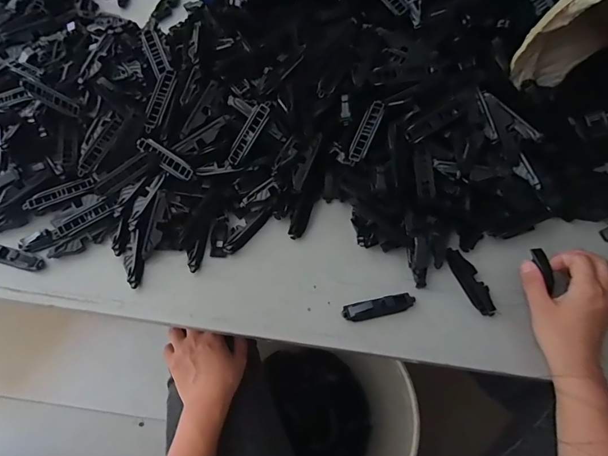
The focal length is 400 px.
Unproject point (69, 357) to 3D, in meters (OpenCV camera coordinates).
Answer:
(-0.566, 0.313, 0.934)

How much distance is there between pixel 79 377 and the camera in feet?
3.082

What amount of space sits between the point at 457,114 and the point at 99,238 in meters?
0.441

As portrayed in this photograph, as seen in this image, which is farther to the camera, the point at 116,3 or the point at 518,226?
the point at 116,3

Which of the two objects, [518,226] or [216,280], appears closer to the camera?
[216,280]

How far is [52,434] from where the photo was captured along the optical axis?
917 millimetres

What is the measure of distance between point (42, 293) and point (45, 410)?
27.30 inches

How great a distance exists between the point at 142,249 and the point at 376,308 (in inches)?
10.59

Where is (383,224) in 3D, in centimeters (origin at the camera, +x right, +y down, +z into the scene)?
(8.9, -0.4, 46.0)

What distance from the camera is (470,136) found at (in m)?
0.466

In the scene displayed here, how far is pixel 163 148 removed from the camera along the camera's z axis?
44.9 centimetres

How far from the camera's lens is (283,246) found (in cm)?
47.3

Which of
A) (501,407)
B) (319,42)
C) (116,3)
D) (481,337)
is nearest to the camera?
(481,337)

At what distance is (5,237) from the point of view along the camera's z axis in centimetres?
45.6

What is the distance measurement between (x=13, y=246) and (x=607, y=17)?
719 mm

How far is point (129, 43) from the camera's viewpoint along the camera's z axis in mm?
478

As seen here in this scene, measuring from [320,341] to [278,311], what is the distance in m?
0.055

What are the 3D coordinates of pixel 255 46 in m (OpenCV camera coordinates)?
(-0.059, -0.219, 0.486)

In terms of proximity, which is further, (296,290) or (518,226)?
(518,226)

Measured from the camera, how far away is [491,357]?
433 millimetres

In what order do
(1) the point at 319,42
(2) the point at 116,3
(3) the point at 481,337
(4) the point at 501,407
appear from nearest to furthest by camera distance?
(3) the point at 481,337, (1) the point at 319,42, (4) the point at 501,407, (2) the point at 116,3

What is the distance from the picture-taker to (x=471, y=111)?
0.482 metres

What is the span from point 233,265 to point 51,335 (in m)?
0.734
